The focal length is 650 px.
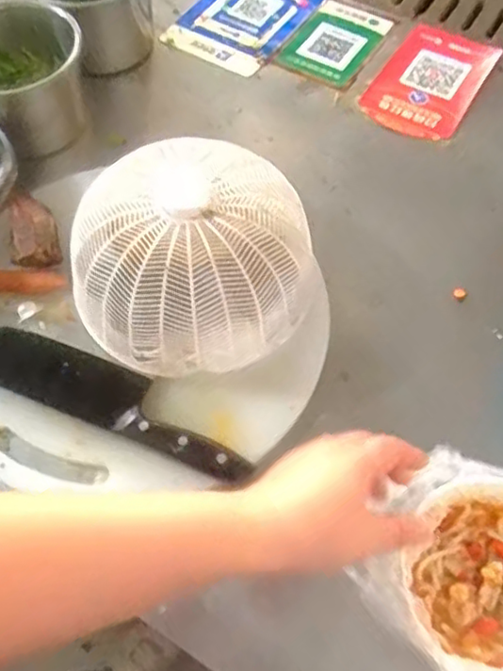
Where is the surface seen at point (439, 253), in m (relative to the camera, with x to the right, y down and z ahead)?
(0.204, -0.089, 0.719)

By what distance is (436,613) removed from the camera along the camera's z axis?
0.45 meters

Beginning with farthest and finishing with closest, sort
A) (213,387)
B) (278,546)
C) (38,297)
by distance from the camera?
(38,297)
(213,387)
(278,546)

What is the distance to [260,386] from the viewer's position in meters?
0.60

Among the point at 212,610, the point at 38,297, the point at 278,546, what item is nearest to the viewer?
the point at 278,546

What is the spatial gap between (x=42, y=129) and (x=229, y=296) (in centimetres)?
37.3

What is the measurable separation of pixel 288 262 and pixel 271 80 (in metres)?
0.34

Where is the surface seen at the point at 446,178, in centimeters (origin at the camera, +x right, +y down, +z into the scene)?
(22.5, -18.1, 75.8)

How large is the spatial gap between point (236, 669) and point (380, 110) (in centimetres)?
62.8

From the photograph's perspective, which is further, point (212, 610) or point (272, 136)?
point (272, 136)

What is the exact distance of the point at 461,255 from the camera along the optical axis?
2.348 ft

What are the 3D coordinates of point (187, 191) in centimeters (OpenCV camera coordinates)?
(-5.6, -12.7, 57.2)

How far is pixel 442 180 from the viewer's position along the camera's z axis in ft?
2.48

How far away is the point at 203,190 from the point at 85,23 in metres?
0.34

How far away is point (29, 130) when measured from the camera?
0.77 meters

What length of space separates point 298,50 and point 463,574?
0.68 metres

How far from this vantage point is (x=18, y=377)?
60.9 centimetres

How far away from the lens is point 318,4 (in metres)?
0.91

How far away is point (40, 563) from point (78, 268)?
0.33m

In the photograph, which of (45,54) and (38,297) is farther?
(45,54)

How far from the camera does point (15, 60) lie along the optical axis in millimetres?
781

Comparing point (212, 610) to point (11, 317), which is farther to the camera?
point (11, 317)

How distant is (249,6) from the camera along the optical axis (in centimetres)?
90.1
